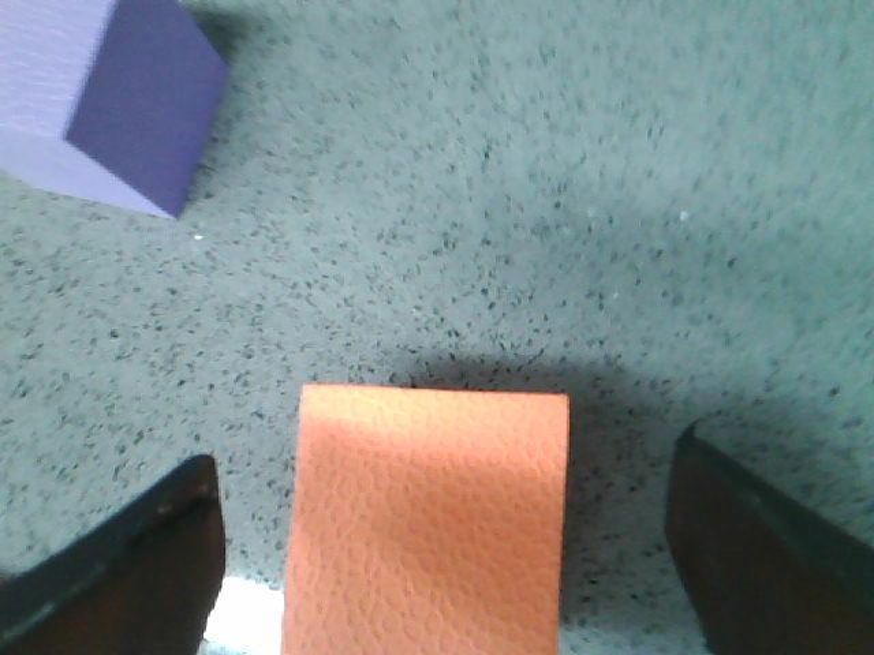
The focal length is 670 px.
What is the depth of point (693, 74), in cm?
22.0
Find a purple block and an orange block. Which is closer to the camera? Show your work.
Purple block: at (114, 82), depth ≈ 18.6 cm
Orange block: at (426, 549), depth ≈ 14.0 cm
Compare the depths: 14.0 < 18.6
Closer to the camera: orange block
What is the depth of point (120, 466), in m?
0.217
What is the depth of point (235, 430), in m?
0.215
